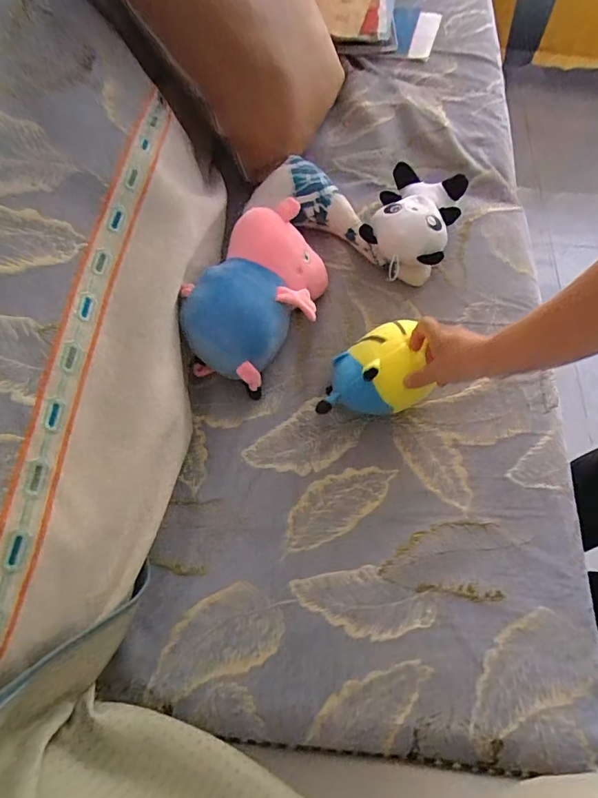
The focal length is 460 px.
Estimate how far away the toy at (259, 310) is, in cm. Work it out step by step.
Opposite edges: (299, 202), (192, 354)
Physical size ≈ 27.2 cm
Size in pixels = √((299 - 192)² + (354 - 202)²) = 186 px
Distance = focal length × physical size / size in pixels = 460 × 27.2 / 186 = 67.3 cm
